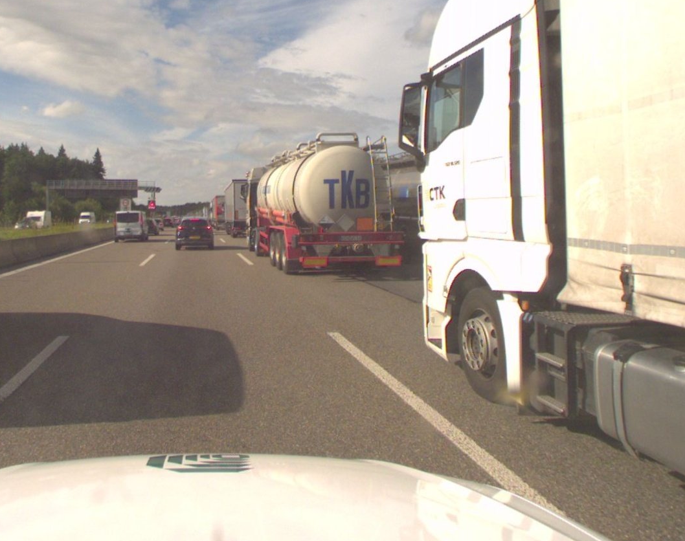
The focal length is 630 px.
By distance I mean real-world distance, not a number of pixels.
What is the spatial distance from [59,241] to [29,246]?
18.5ft

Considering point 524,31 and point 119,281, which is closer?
point 524,31

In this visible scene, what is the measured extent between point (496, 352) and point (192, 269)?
13.6 m

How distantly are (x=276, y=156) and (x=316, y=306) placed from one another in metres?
14.5

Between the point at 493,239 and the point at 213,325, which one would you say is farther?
the point at 213,325

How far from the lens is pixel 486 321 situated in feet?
18.6

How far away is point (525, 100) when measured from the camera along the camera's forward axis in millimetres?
4734

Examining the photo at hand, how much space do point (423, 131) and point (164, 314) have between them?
5.12 meters

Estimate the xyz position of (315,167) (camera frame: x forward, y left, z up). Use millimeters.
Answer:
(14890, 670, 2390)

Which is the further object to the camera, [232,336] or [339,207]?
[339,207]

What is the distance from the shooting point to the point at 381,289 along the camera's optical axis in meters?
13.3

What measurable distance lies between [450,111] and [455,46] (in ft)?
2.21

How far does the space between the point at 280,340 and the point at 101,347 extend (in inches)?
84.7

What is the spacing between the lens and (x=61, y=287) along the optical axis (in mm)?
13156

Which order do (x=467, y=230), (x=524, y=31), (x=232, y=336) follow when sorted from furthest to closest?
(x=232, y=336) > (x=467, y=230) > (x=524, y=31)

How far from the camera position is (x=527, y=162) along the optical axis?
4.77 m

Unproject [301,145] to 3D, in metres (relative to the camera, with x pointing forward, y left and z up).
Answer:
(18.48, 1.24, 3.63)

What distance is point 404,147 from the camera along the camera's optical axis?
663 cm

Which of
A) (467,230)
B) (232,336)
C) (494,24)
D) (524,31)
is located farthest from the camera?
(232,336)

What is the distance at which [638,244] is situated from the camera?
3.75 m

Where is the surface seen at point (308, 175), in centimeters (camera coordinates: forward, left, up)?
(1485, 83, 220)

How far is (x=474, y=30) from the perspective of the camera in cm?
554

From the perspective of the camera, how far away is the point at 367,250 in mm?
16979
